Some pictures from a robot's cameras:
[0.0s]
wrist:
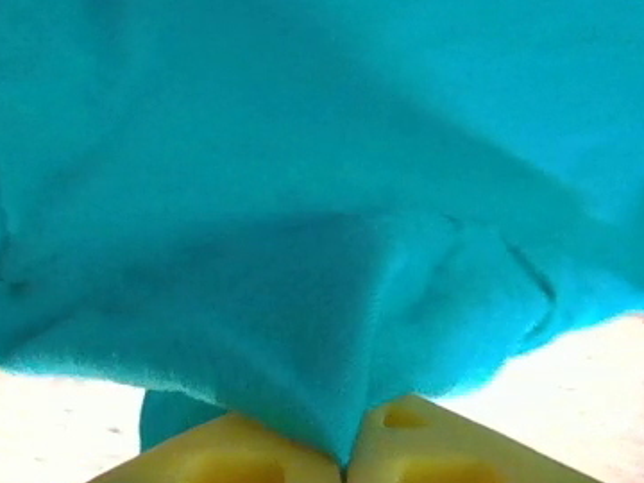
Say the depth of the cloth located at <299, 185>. That's 19.1 cm.
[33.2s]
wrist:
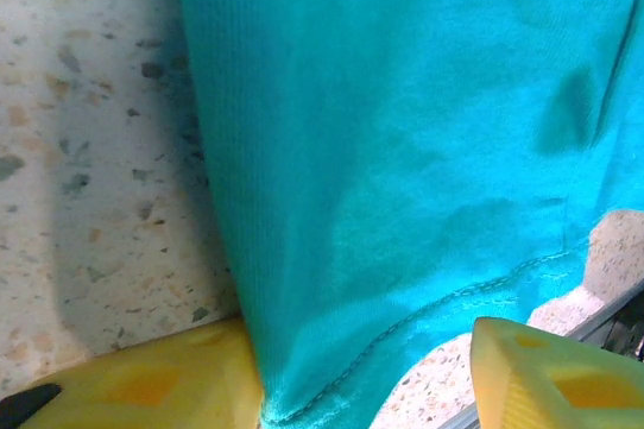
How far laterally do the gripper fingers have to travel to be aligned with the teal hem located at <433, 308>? My estimate is 1.6 cm right.
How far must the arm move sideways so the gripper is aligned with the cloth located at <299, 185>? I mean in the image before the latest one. 1.3 cm left to line up with the cloth located at <299, 185>.
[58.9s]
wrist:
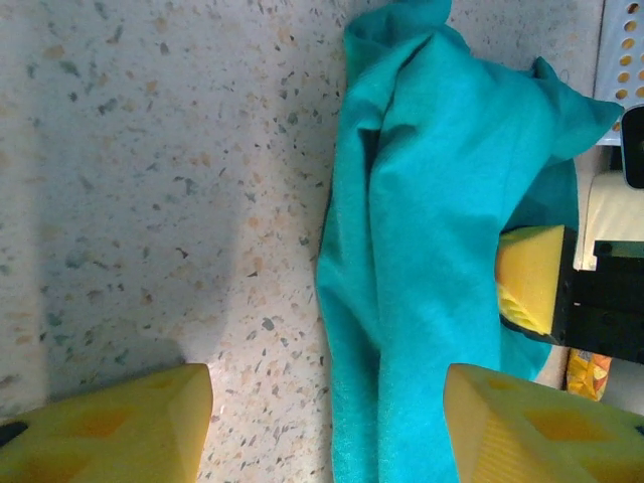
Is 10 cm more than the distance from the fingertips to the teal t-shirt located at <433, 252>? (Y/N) Y
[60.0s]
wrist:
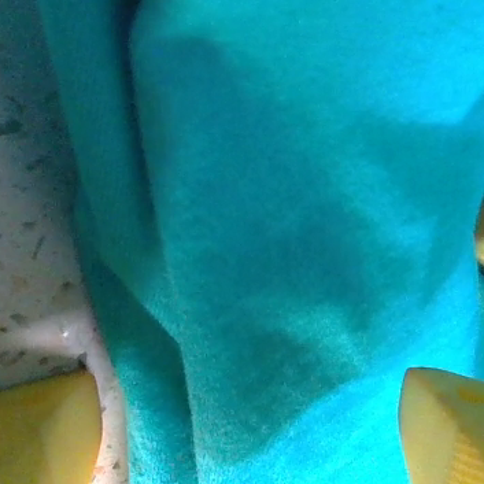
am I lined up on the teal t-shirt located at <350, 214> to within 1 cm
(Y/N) N
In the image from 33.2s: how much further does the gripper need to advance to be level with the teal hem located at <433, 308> 1.7 cm more.
